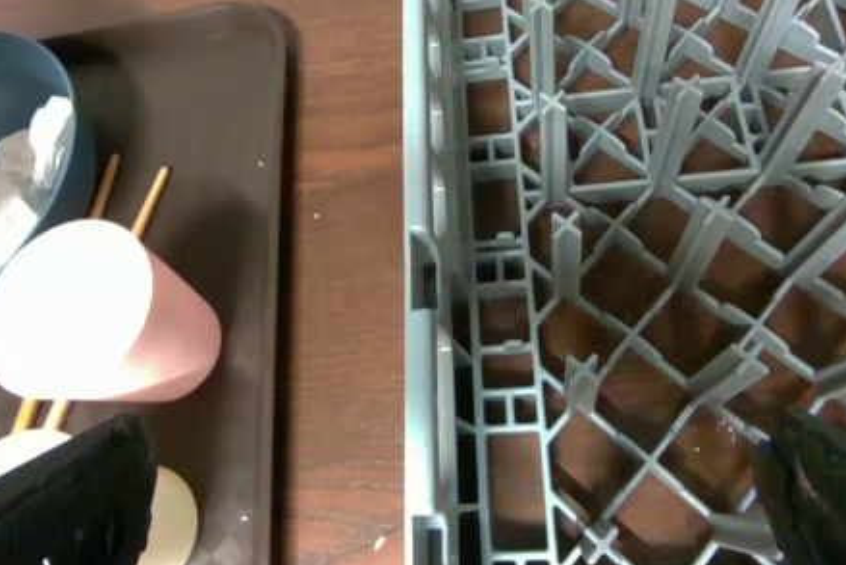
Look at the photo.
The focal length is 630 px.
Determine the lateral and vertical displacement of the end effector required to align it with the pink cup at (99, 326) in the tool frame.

14.1 cm left, 6.7 cm down.

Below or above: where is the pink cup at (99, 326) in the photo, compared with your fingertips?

Above.

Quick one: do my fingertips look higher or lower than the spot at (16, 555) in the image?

Higher.

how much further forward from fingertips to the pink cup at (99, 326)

14.1 cm.

